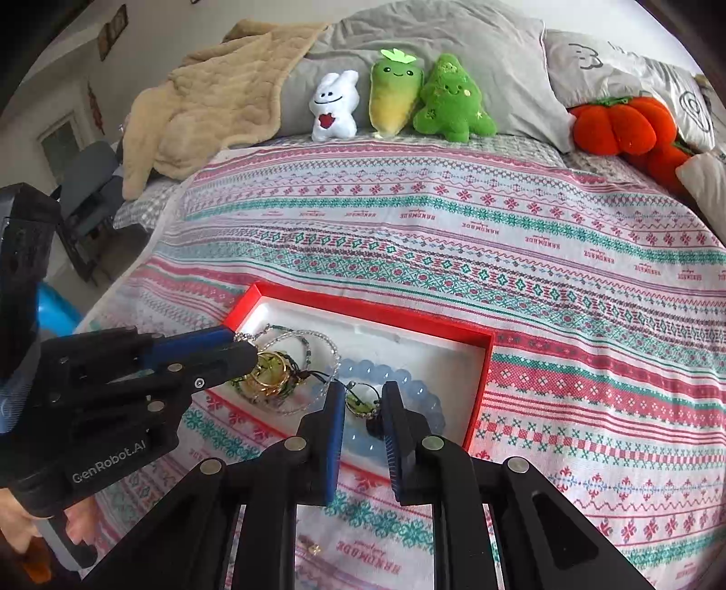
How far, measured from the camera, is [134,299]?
0.294 meters

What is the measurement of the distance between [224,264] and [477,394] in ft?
0.985

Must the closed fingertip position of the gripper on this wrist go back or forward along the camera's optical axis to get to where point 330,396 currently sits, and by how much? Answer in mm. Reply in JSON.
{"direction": "back", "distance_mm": 22}

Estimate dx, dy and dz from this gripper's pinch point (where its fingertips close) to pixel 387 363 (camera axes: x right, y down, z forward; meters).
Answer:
(0.013, -0.010, 0.033)

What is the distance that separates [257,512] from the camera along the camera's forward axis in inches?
1.97

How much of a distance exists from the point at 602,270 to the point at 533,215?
3.92 inches

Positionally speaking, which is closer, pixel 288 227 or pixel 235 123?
pixel 288 227

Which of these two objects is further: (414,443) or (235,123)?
(235,123)

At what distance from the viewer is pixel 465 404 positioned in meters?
0.134

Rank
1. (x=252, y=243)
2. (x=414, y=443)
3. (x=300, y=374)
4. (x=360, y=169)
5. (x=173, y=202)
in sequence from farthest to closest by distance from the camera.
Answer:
(x=173, y=202)
(x=360, y=169)
(x=252, y=243)
(x=300, y=374)
(x=414, y=443)

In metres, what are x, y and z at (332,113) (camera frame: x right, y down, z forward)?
(-0.066, -0.440, 0.477)

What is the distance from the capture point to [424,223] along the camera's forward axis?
0.279m

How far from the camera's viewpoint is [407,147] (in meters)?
0.356

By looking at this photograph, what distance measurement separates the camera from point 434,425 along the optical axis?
0.133m

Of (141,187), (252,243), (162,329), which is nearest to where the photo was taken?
(162,329)

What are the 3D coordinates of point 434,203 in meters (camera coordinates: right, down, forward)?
(0.079, -0.129, 0.288)

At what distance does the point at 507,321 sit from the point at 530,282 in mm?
63

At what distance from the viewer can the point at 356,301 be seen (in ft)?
0.571

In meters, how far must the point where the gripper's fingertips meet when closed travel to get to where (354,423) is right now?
0.026

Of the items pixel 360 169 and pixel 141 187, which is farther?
pixel 141 187

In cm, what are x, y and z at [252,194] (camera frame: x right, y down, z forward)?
(-18.5, -20.7, 40.4)

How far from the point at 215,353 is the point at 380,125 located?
1.797 ft

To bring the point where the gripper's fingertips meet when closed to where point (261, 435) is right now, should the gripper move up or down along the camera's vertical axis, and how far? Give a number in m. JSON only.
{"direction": "down", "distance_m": 0.048}

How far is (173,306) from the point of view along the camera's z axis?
272 millimetres

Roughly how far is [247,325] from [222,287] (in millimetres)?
110

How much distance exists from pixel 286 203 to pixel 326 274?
185 millimetres

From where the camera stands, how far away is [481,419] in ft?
0.536
